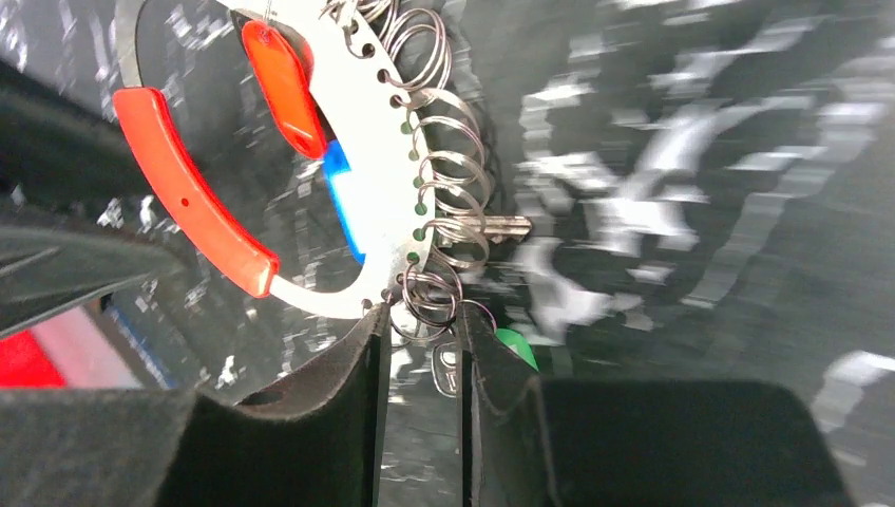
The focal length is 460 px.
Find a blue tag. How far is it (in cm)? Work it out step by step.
Location: (343, 182)
Edge pixels: (330, 141), (364, 245)
Apparent size = √((364 − 330)² + (245 − 141)²) = 109 px
Physical size ≈ 3.6 cm
Depth = focal length × physical size / apparent size = 460 × 3.6 / 109 = 15.2 cm
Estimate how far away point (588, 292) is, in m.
0.129
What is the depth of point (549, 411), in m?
0.036
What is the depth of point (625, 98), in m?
0.106
